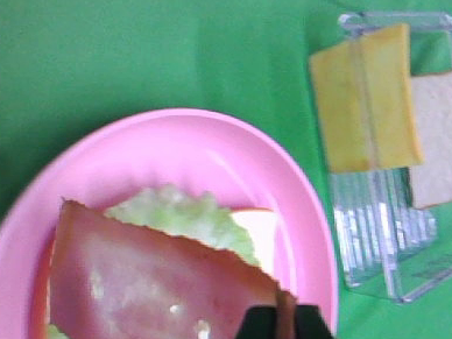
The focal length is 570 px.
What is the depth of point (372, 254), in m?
0.434
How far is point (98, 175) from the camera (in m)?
0.272
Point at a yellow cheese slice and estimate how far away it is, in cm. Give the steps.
Position in the image: (362, 75)
Opposite edges: (358, 39), (372, 167)
Size in the image = √((372 - 358)² + (167 - 39)²) = 129 px
Real size ≈ 8.2 cm
Distance = focal length · real size / size in the image = 570 · 8.2 / 129 = 36.2 cm
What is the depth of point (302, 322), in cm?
10.7
